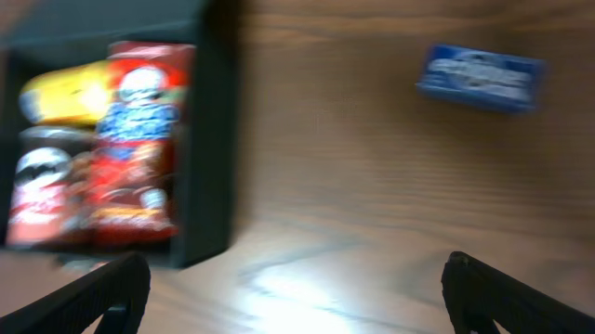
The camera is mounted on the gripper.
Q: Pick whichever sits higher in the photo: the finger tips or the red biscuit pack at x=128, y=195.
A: The red biscuit pack at x=128, y=195.
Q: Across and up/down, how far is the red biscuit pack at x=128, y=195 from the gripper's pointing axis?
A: 11.6 centimetres to the left; 3.5 centimetres down.
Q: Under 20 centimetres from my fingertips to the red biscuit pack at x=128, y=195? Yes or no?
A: Yes.
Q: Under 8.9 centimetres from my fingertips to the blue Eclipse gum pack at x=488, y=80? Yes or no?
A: No.
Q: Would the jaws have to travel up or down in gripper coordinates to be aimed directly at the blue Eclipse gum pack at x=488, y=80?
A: Up.
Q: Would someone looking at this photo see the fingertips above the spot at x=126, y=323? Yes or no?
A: Yes.
